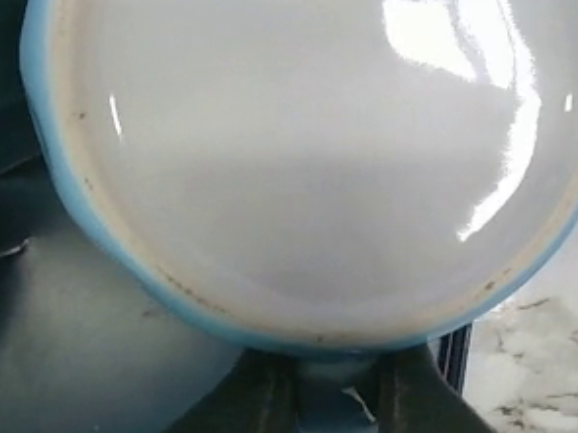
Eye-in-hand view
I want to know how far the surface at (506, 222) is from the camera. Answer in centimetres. 10.5 cm
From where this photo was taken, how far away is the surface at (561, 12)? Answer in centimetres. 9.9 cm
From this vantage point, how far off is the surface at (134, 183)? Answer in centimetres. 10.0 cm
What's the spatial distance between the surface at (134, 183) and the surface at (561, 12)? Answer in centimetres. 6.0 cm
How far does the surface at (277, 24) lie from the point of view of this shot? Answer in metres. 0.097 m
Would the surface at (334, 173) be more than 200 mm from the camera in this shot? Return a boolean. false
